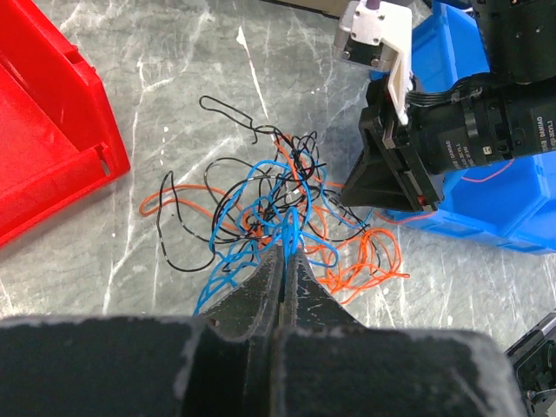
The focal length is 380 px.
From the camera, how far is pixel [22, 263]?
I'd estimate 9.4 in.
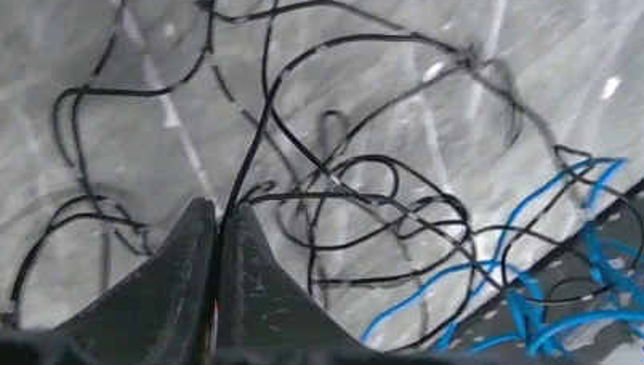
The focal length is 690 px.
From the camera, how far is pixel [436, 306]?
I'd estimate 11.9 in.
